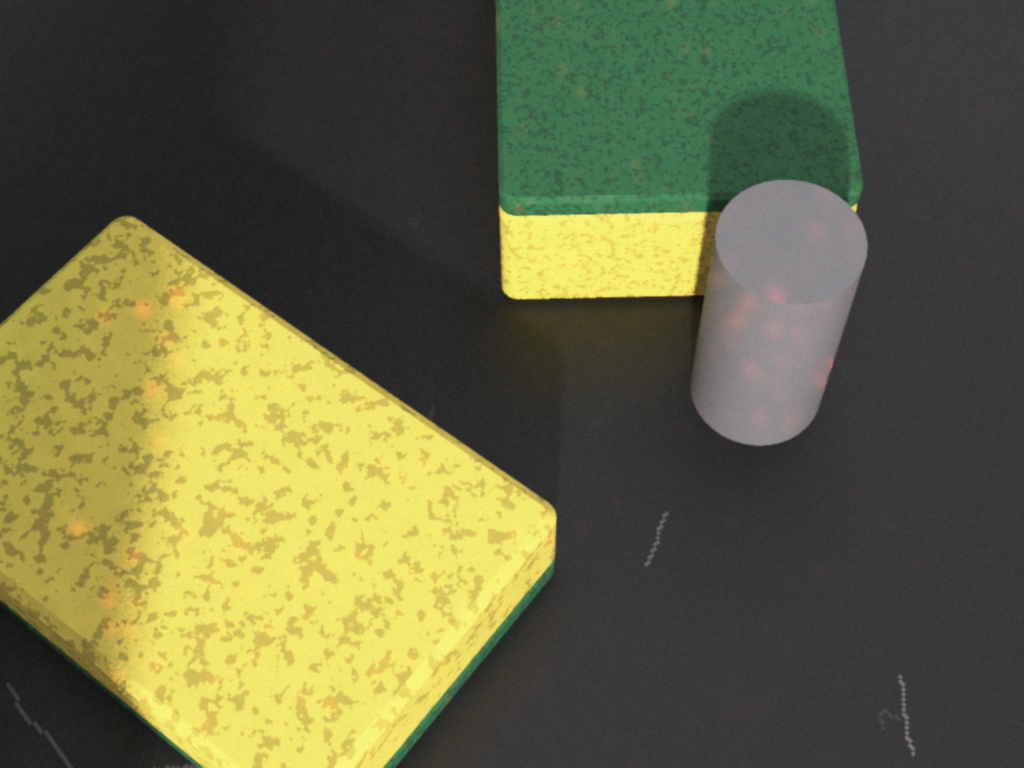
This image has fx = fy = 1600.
Compute the depth of the cylinder at (x=775, y=309) in camera coordinates. Report lengths in mm.
=> Approximately 284 millimetres.
What's the depth to the surface at (x=729, y=516), in mm?
=> Around 320 millimetres.
Depth reading at the surface at (x=677, y=344), in mm?
=> The camera is 340 millimetres from the surface at (x=677, y=344).
Estimate the distance from the camera to the surface at (x=135, y=93). Report lengths in mm.
=> Around 376 millimetres.
Q: distance between the cylinder at (x=775, y=309) and the surface at (x=673, y=239), in mm?
=> Around 47 millimetres, point to point.
How far is the surface at (x=459, y=732) from me, looking through this camera, in mm?
=> It's 299 millimetres away.
